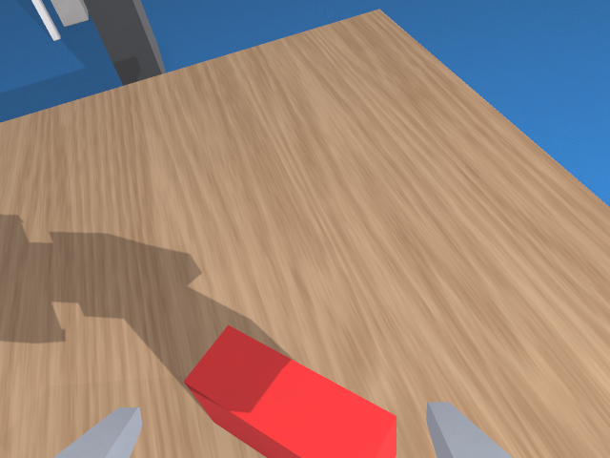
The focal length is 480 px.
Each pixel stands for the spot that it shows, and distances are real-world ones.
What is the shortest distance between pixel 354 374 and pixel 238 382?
64mm

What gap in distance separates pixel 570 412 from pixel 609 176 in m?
1.288

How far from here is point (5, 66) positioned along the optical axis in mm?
2228

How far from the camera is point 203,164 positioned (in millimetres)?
346

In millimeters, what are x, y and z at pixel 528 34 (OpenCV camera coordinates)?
(827, -718, 1787)

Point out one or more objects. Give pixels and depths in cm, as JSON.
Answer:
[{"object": "block", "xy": [286, 405], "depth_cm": 17.6}]

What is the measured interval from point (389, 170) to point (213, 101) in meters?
0.170

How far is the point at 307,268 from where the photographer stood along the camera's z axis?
27.1cm

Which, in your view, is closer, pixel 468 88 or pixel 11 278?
pixel 11 278

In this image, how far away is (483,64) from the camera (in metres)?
1.699

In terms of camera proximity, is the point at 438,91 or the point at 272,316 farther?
the point at 438,91

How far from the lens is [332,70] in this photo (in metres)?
0.407

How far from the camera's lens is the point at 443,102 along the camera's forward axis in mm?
356

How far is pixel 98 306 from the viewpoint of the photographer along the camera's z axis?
10.76 inches

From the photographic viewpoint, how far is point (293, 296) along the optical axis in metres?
0.260

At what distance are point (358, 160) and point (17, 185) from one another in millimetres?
253

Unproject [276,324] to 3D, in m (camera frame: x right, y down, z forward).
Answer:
(-0.015, 0.049, 0.249)

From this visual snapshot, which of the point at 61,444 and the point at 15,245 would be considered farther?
the point at 15,245
